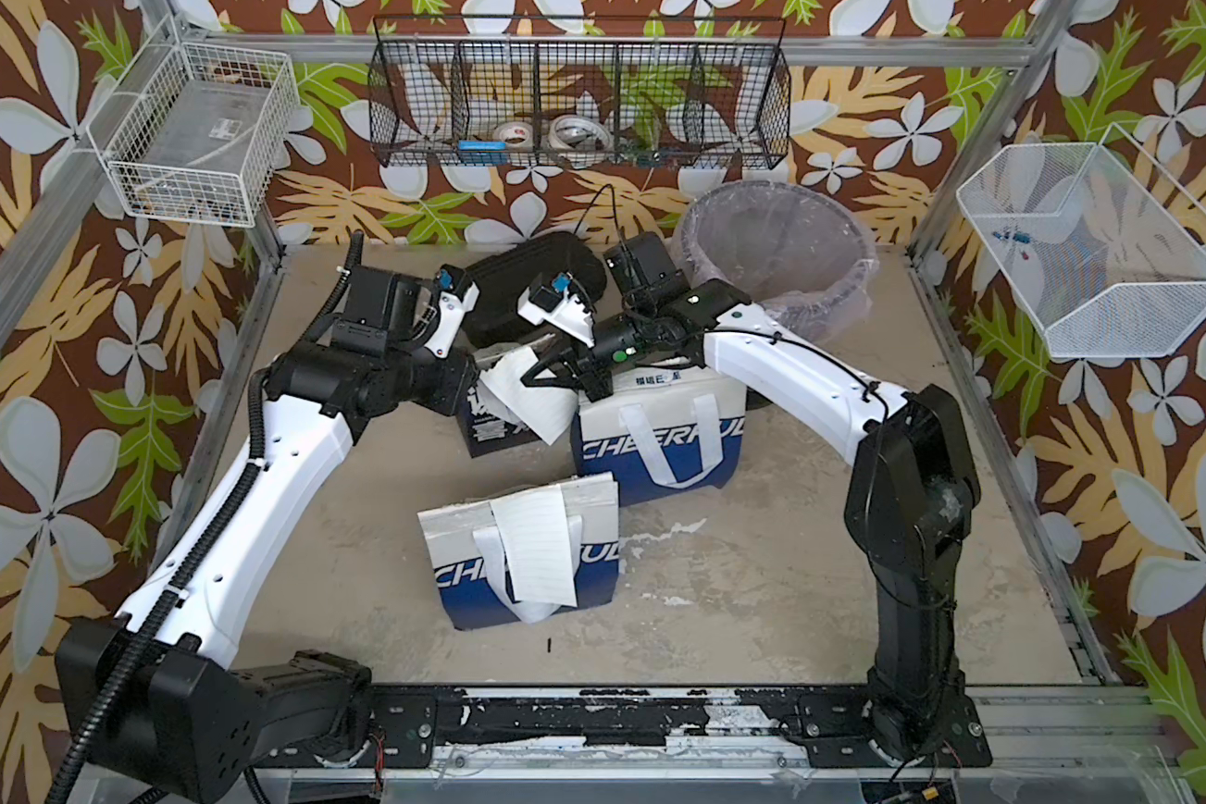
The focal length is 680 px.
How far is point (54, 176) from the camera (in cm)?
72.7
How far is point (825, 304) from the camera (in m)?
0.80
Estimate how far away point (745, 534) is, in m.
0.91
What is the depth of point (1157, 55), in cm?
76.4
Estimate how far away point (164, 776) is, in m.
0.41
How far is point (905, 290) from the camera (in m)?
1.19
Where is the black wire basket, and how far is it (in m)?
(462, 90), 0.981 m
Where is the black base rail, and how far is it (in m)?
(670, 724), 0.764 m
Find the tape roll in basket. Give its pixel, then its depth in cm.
(580, 138), 99.2 cm
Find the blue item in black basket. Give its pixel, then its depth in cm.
(472, 151), 91.0 cm
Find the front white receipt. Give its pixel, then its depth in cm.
(533, 527), 67.8 cm
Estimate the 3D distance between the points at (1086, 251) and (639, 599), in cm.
71.4
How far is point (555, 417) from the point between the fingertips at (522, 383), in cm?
6.1
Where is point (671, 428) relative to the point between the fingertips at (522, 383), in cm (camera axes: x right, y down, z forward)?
17.5, 5.1, -1.7
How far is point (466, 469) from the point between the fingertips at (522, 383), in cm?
22.1
